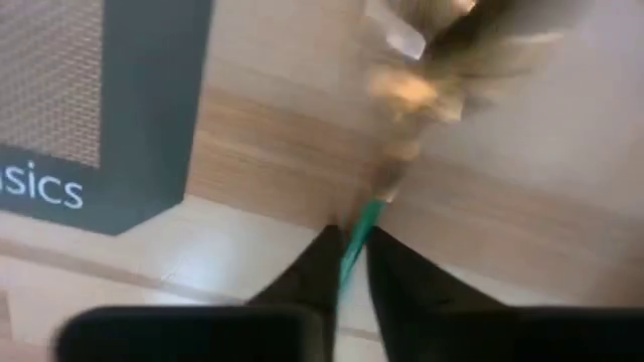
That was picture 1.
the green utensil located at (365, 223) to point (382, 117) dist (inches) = 1.2
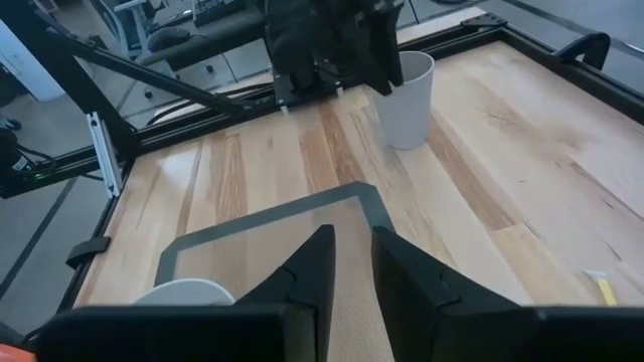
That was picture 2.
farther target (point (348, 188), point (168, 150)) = point (168, 150)
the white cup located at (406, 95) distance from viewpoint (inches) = 14.6
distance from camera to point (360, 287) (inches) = 12.8
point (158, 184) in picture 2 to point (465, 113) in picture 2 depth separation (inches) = 3.0
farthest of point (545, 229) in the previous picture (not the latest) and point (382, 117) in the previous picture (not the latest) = point (545, 229) in the previous picture (not the latest)
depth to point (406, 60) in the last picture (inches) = 16.2
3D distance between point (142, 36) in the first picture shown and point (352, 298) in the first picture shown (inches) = 3.8
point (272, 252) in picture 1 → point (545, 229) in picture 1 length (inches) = 3.5
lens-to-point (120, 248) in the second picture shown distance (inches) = 18.1
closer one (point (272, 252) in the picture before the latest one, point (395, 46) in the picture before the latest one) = point (395, 46) in the picture before the latest one
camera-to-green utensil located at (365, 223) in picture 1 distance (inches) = 3.8
